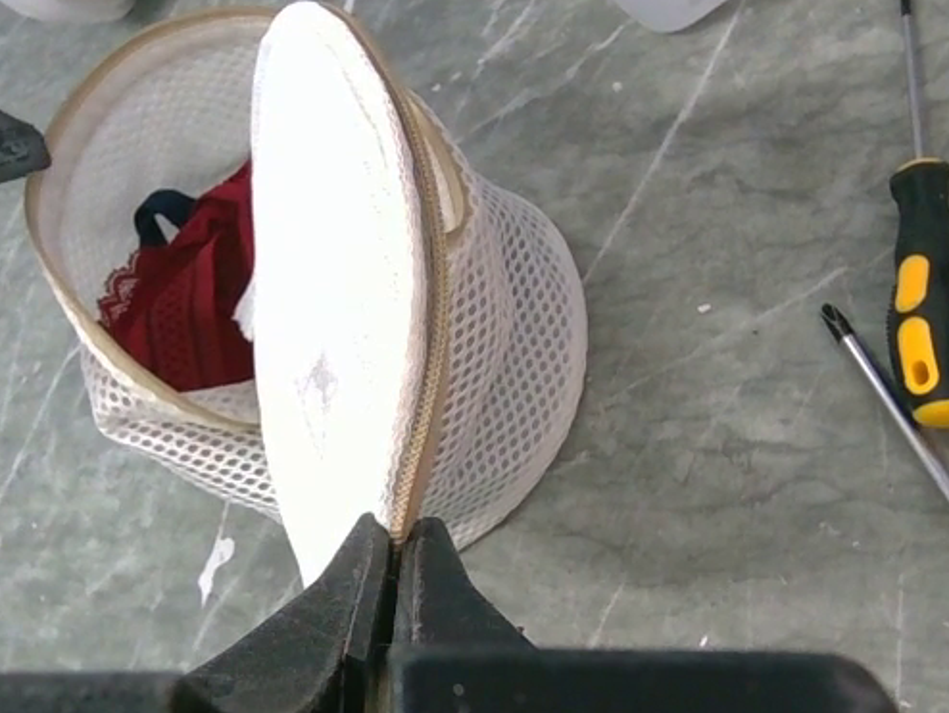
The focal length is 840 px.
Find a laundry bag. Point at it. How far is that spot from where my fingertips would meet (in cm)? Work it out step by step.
Where the fingertips would meet: pixel (405, 537), depth ≈ 14.9 cm
Laundry bag: pixel (396, 417), depth ≈ 13.5 cm
Forward = object depth − fingertip depth = 13.5 − 14.9 = -1.4 cm
Right of the fingertips ≈ -0.1 cm
Down from the fingertips ≈ -2.1 cm
Straight-line distance = √(forward² + right² + down²) = √((-1.4)² + (-0.1)² + (-2.1)²) = 2.5 cm
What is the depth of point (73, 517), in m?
0.457
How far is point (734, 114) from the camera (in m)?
0.309
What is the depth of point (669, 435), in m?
0.293
